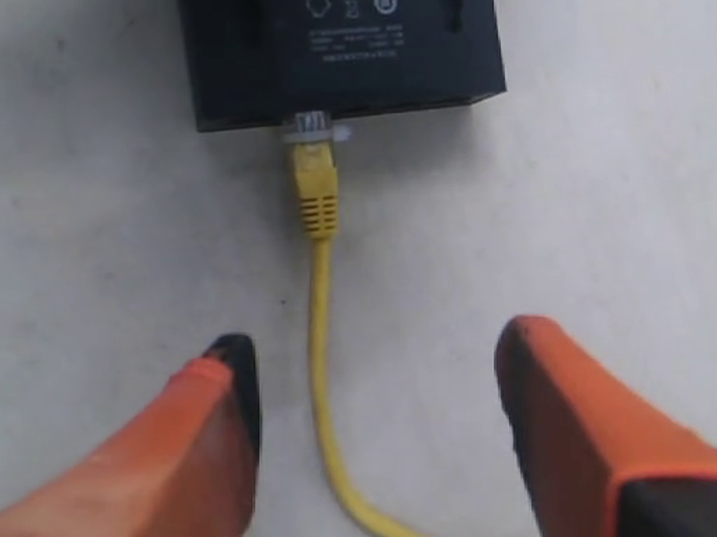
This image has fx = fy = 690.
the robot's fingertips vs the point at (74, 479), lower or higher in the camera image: Higher.
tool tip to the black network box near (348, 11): 9 centimetres.
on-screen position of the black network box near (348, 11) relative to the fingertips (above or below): Above.
